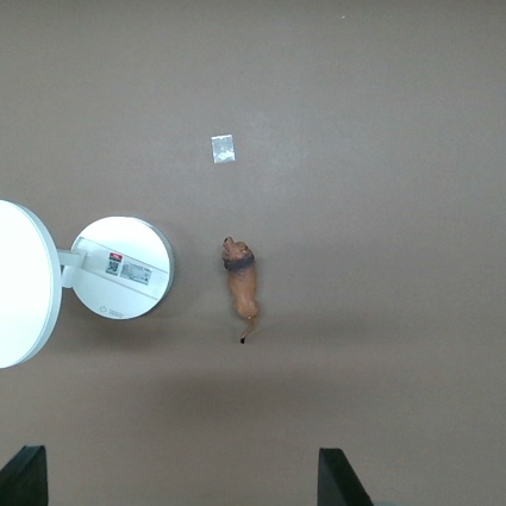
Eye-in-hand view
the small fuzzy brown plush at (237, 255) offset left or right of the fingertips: 3.5 centimetres right
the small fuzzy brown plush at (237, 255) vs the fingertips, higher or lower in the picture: higher
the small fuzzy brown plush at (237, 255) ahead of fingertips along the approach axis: 31.8 centimetres
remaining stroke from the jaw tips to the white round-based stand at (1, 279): 15.2 centimetres
